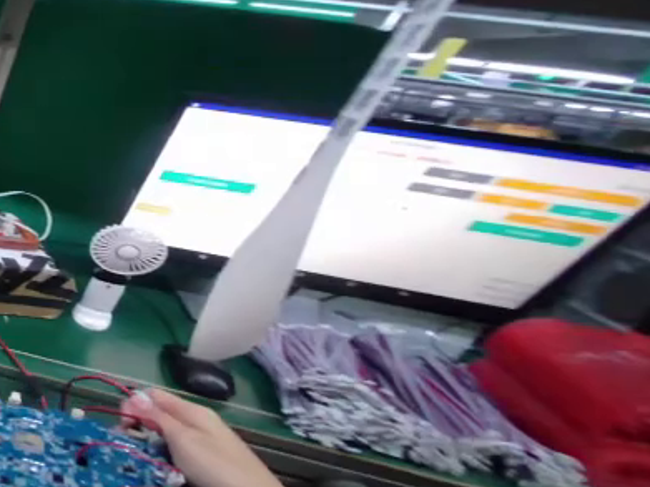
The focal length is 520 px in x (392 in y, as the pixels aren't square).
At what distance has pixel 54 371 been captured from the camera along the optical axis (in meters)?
0.65

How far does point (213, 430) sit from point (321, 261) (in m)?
0.60

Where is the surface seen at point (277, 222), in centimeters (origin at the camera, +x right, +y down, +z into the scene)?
(-1.6, -1.7, 45.3)

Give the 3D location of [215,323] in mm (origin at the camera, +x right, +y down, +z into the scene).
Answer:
(-61, 89, 510)

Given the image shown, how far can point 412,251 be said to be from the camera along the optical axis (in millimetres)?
1025

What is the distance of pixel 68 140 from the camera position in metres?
1.06

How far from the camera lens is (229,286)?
49.1cm

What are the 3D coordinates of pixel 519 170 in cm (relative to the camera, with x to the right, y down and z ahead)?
(20.6, -12.4, 99.6)

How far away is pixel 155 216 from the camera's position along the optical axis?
871 millimetres

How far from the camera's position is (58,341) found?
80.0 centimetres

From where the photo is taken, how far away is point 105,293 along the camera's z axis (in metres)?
0.78

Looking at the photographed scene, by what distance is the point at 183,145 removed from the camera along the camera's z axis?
80.8 centimetres

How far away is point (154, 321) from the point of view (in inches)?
34.92
